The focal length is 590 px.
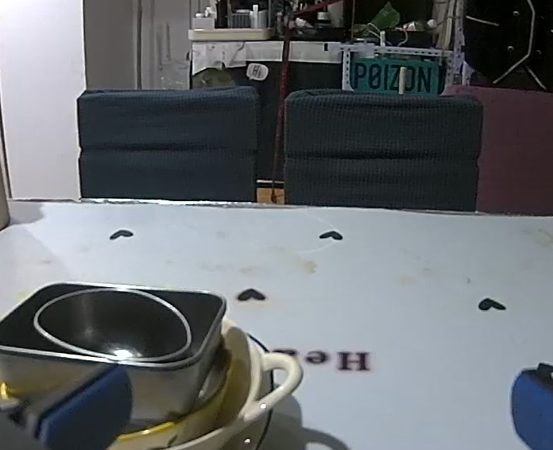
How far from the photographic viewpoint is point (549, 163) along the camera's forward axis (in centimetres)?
178.4

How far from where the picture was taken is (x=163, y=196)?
1132 millimetres

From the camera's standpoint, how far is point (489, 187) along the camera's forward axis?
1806 mm

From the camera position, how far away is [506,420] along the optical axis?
38.8 cm

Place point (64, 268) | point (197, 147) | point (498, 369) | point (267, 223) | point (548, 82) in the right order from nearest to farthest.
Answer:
point (498, 369) → point (64, 268) → point (267, 223) → point (197, 147) → point (548, 82)

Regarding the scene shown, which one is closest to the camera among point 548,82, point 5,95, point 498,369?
point 498,369

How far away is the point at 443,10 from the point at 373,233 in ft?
5.19

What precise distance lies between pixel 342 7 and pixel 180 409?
204.3cm

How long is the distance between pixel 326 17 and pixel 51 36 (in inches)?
42.44

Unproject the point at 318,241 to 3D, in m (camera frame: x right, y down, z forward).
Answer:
(0.049, 0.019, 0.691)

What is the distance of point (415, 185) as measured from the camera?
1031 millimetres

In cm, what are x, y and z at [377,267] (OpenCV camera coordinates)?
(10.7, 4.6, 62.8)

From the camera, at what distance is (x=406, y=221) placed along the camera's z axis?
74.9 centimetres

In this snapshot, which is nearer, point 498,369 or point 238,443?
point 238,443

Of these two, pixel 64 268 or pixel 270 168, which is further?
pixel 270 168

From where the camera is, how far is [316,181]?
3.478 feet

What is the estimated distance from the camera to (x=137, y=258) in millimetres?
648

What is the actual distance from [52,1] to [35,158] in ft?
2.15

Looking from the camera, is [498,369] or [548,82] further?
[548,82]

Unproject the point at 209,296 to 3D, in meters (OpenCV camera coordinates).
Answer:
(-0.040, 0.043, 0.351)

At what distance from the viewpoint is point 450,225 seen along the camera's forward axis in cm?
74.1

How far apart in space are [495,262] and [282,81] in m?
1.60

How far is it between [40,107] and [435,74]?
5.071 ft
